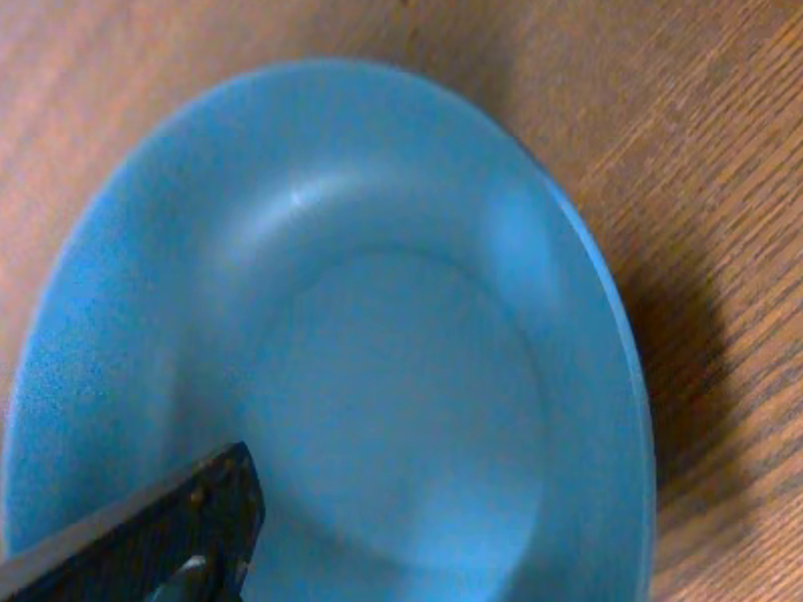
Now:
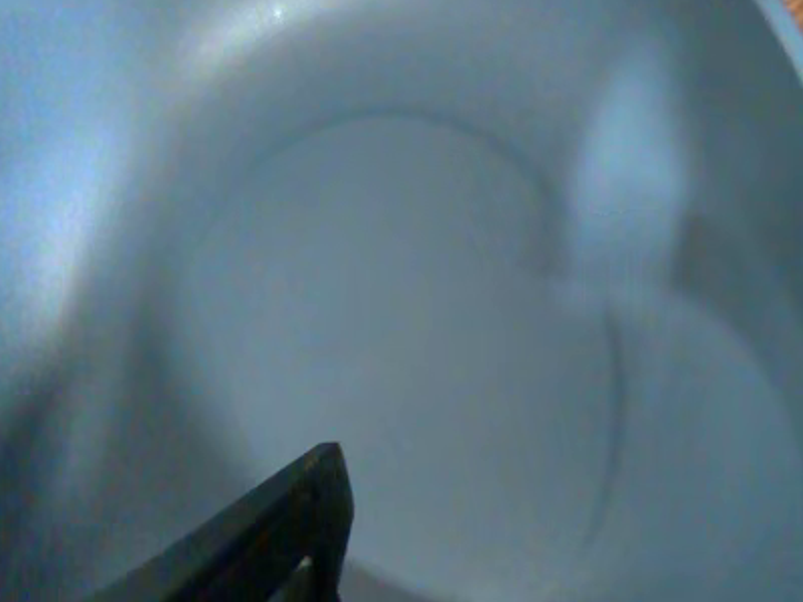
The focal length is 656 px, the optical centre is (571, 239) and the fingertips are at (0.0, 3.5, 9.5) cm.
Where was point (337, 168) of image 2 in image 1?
[344, 290]
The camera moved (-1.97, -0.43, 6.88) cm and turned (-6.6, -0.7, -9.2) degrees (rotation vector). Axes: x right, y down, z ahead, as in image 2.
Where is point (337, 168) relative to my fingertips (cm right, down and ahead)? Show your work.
Match in image 1: (344, 290)
Lens distortion: small, but the shift is too small to rely on once the turn is undone
Estimated depth ≈ 13.2 cm
Right of the camera = (x - centre x) · depth / focal length = (337 - 571) · 13.2 / 656 = -4.7 cm
Down from the camera = (y - centre y) · depth / focal length = (168 - 239) · 13.2 / 656 = -1.4 cm
Offset = (right, down, depth) - fingertips = (-4.7, -1.4, 13.2) - (0.0, 3.5, 9.5) = (-4.7, -4.9, 3.7) cm
Would closing now pinch that exact spot? no
